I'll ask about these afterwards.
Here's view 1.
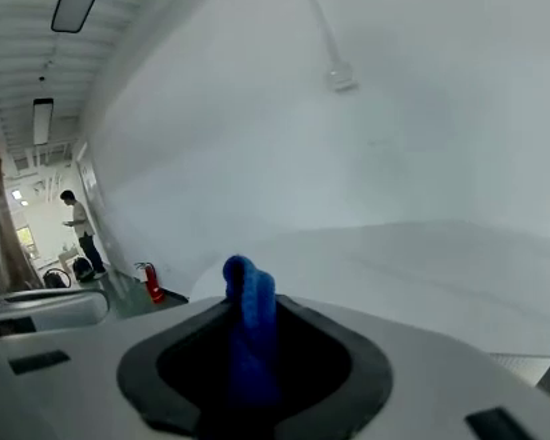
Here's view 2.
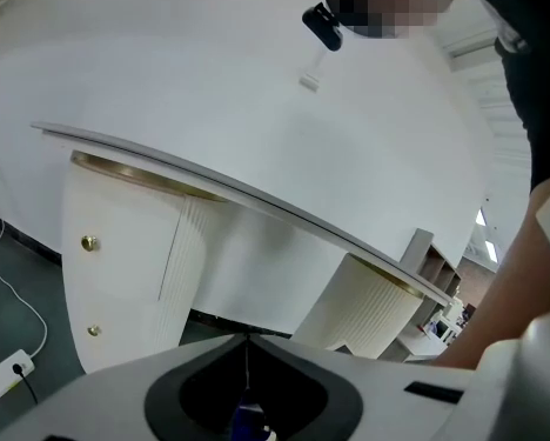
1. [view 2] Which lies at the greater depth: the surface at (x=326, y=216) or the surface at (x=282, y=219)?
The surface at (x=326, y=216).
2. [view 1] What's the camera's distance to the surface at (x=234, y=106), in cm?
Roughly 85.2 centimetres.
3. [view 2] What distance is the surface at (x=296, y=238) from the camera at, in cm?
Roughly 83.9 centimetres.
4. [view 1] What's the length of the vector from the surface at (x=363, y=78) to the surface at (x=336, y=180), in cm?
Roughly 39.8 centimetres.
